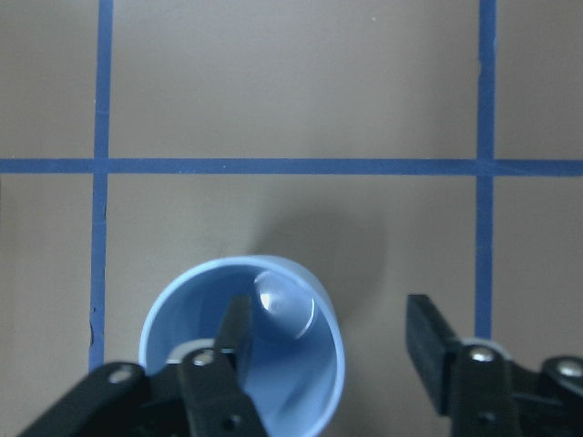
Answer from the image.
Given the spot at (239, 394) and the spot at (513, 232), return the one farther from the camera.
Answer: The spot at (513, 232)
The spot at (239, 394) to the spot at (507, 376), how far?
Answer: 6.1 cm
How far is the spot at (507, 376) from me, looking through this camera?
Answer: 9.6 cm
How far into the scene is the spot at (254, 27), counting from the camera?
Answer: 27.7 cm
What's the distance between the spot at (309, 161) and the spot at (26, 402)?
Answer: 24.0 cm
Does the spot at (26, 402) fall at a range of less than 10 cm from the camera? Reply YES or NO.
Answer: NO
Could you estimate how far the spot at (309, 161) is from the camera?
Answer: 26.6 cm
